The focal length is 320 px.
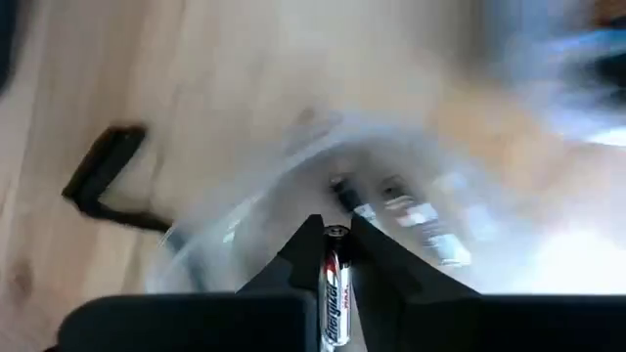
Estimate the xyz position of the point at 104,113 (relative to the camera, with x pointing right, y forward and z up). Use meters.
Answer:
(-0.074, 0.111, 0.023)

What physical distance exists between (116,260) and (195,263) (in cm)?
3.0

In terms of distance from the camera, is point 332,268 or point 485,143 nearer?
point 332,268

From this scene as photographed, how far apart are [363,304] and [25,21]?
0.454 ft

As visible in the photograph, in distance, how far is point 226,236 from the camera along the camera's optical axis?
12.5 centimetres

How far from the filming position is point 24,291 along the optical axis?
0.123 metres

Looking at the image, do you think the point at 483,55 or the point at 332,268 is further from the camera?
the point at 483,55

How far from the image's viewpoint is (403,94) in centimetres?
11.8

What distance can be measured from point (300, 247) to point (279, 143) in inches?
1.99

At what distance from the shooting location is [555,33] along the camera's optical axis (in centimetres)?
11.9

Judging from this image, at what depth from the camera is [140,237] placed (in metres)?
0.122

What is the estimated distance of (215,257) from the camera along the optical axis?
126mm

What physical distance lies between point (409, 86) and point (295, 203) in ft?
0.203

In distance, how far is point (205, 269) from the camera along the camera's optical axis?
12.7 cm

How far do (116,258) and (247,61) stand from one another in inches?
3.60

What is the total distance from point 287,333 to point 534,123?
5.26 inches

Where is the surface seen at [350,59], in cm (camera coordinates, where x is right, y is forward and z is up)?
(1.4, 11.4, 4.3)

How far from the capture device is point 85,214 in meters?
0.117

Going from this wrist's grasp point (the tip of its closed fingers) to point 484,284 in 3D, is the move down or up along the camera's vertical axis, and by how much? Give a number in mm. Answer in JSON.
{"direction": "down", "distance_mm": 29}

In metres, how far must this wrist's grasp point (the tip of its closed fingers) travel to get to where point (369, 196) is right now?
0.024

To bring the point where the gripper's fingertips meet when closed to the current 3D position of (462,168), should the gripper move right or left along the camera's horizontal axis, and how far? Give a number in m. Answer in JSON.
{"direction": "right", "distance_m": 0.050}

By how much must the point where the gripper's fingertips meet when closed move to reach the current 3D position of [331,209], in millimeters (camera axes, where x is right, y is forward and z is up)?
(-3, 17, 6)

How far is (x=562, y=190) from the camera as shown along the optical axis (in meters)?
0.134

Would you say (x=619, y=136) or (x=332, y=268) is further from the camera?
(x=619, y=136)

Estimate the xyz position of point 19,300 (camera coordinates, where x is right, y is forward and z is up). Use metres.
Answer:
(-0.115, 0.124, -0.048)
